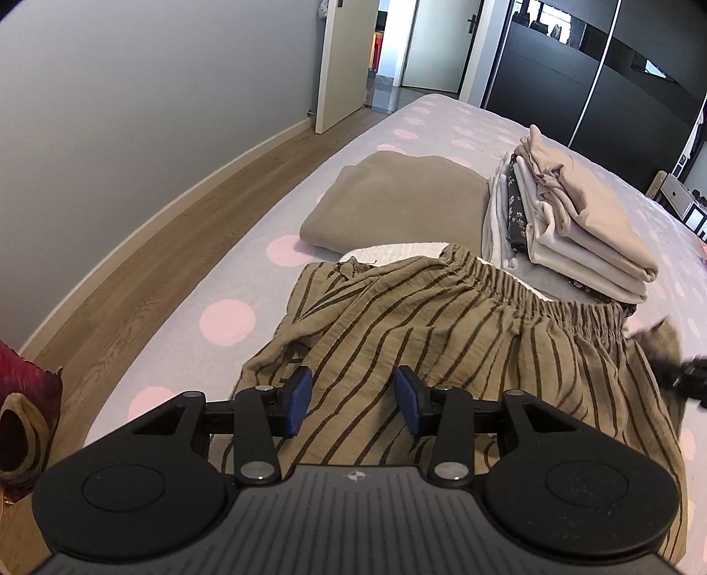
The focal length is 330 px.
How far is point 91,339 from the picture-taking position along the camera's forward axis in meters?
0.690

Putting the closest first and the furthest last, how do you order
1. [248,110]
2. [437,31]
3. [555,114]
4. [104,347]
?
[104,347] → [248,110] → [555,114] → [437,31]

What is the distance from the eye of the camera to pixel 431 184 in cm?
47.0

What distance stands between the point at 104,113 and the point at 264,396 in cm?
90.8

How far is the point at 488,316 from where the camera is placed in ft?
0.570

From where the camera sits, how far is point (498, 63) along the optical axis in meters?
1.322

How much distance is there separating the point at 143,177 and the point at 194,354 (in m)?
0.771

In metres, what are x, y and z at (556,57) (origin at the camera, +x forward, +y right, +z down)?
(1.191, 1.117, -1.416)

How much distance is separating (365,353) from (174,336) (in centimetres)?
27.7

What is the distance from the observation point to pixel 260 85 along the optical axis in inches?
38.20

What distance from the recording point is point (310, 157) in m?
1.300

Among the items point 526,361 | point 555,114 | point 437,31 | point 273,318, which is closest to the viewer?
point 526,361

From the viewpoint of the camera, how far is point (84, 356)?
2.156 ft

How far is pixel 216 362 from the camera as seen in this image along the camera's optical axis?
0.331 meters

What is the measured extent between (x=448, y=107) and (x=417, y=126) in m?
0.355

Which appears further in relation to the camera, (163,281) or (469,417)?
(163,281)

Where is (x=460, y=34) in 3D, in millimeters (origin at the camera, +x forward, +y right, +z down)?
(1678, 742, -1979)

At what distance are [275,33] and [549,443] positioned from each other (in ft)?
4.370

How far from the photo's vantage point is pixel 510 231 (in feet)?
1.207

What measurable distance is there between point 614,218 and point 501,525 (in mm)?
417

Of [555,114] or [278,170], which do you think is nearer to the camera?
[278,170]

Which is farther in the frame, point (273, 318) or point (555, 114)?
point (555, 114)

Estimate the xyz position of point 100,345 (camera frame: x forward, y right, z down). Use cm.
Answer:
(68.8, -67.8, 9.1)
